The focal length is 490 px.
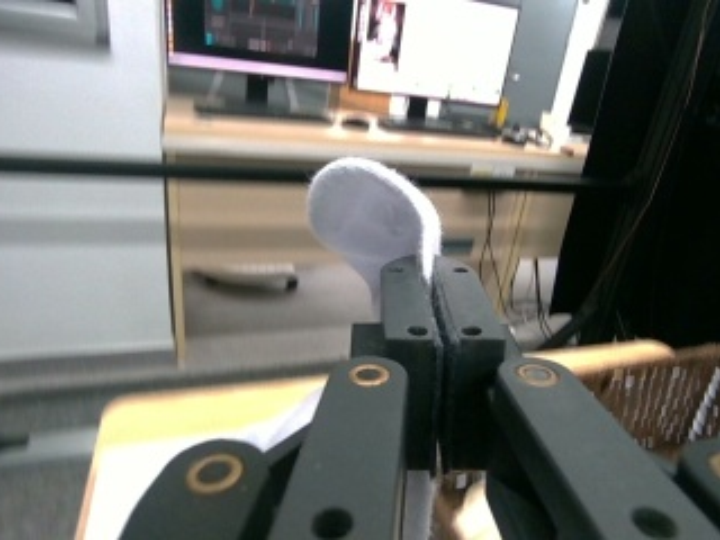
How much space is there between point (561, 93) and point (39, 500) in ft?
17.874

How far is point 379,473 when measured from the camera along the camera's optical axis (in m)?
0.053

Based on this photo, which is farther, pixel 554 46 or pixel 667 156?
pixel 554 46

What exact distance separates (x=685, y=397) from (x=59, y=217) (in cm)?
141.7

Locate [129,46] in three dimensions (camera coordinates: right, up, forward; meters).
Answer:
(-0.570, 0.555, 1.219)

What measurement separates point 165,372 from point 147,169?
0.782 m

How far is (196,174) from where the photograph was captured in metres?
1.050

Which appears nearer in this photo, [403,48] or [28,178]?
[28,178]

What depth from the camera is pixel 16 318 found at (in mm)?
1389

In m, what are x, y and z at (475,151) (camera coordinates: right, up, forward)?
(0.390, 0.396, 1.624)

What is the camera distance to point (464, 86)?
75.79 inches

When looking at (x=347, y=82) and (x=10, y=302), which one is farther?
(x=347, y=82)

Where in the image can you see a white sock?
[376, 214]

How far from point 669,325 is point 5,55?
6.704ft

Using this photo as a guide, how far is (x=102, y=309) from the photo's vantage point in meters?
1.451

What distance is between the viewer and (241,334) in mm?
1806

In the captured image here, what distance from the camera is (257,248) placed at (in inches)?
61.24

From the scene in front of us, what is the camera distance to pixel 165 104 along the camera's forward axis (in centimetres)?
150.1
